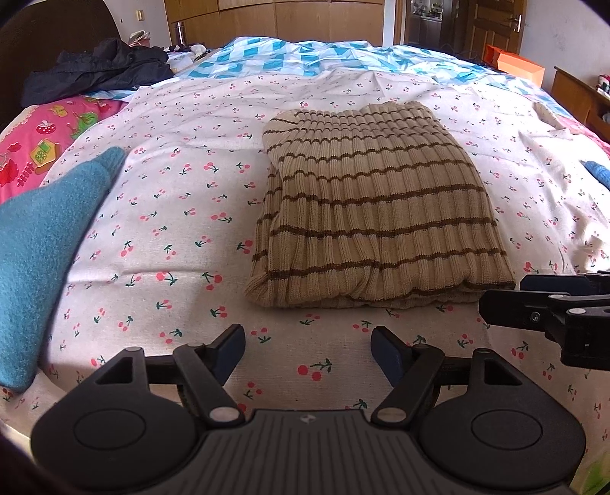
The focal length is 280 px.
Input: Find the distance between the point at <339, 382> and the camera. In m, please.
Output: 0.143 m
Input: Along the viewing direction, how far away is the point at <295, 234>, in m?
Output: 0.173 m
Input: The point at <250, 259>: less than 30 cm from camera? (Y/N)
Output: Y
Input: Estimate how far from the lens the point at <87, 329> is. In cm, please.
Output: 16.2 cm
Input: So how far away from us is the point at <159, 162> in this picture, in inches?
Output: 11.5 in
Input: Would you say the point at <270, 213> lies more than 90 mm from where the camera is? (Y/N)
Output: Y
